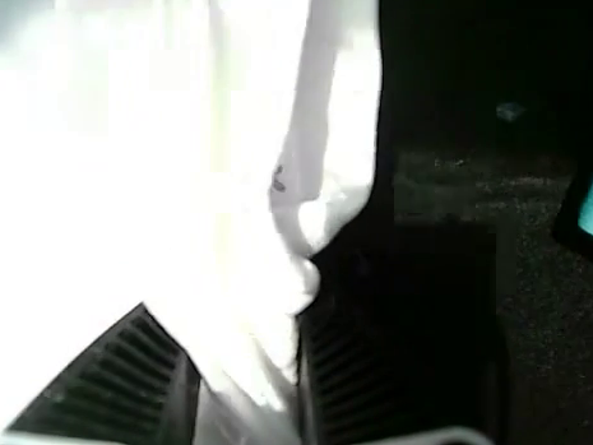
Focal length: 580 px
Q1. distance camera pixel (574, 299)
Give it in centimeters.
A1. Estimated at 19 centimeters.

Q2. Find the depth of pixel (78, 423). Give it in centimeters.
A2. That's 9 centimeters.

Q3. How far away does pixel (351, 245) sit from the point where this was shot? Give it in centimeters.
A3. Around 18 centimeters.

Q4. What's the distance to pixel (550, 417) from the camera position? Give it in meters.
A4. 0.21 meters, roughly.

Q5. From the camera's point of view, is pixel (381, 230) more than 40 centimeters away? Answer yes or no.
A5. No

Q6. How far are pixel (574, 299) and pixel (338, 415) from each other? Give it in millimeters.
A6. About 130 millimeters apart.

